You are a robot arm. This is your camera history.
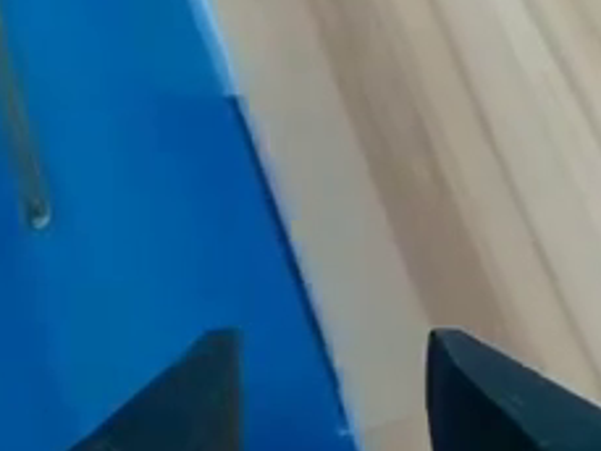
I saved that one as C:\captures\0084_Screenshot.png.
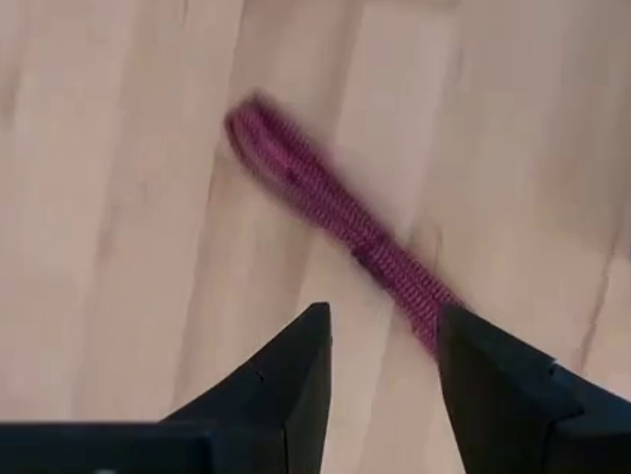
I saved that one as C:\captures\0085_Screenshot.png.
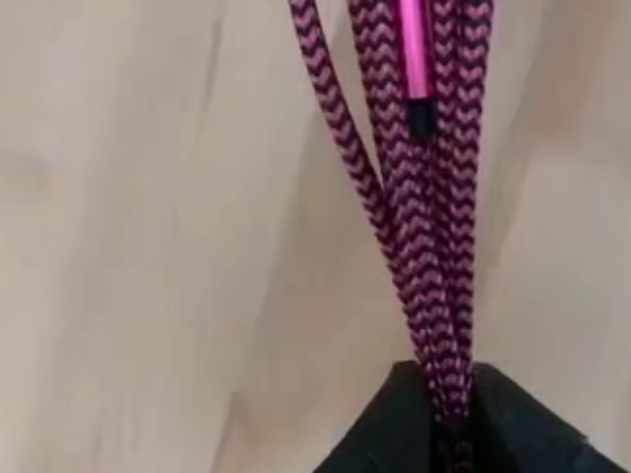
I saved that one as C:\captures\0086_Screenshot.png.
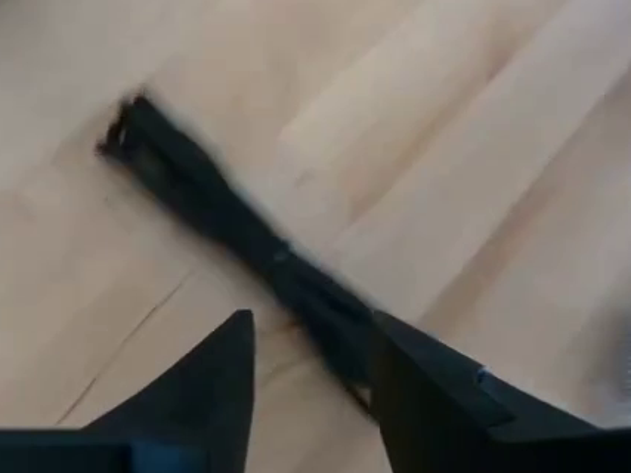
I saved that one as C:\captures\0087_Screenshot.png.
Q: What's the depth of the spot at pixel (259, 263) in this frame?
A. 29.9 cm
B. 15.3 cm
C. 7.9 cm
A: B
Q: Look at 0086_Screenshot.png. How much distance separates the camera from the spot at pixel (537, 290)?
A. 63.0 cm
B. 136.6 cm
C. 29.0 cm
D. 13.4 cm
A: D
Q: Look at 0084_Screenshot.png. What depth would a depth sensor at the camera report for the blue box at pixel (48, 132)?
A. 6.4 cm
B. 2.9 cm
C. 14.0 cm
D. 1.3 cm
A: C
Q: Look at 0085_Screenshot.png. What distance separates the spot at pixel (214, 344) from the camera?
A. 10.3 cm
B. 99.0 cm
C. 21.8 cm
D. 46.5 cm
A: C
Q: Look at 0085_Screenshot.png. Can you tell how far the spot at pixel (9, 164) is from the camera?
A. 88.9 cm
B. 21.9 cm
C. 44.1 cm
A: B
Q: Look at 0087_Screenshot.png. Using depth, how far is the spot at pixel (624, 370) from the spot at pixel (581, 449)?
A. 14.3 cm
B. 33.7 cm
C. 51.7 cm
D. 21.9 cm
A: D
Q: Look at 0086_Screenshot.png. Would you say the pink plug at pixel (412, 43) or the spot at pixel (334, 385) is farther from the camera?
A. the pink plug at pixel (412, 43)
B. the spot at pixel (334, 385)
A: B
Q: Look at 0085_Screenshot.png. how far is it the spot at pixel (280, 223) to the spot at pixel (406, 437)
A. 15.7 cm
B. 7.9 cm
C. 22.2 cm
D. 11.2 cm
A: D
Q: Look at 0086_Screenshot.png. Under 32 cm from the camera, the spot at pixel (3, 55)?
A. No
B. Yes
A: B
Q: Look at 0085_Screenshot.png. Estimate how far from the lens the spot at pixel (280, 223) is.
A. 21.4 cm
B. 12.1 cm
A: A
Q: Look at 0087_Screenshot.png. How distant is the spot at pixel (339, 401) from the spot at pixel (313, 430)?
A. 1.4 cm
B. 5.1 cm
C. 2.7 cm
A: A
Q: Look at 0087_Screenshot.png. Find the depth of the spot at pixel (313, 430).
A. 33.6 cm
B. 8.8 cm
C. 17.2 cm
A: C
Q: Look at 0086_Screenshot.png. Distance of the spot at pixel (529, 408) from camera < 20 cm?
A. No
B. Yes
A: B
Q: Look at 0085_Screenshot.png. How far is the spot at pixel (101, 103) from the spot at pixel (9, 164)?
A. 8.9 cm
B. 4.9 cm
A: B
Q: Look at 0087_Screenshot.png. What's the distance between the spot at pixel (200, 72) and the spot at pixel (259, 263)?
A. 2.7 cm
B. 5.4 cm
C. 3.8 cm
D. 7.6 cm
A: D
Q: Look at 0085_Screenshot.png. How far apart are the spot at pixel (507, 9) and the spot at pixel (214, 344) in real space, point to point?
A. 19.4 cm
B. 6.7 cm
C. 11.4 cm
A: A
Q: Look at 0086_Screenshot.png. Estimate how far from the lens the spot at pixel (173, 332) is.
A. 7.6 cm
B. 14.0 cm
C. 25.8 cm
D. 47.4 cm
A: B
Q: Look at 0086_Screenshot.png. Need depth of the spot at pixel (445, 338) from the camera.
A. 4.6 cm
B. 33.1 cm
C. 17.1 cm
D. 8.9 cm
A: D
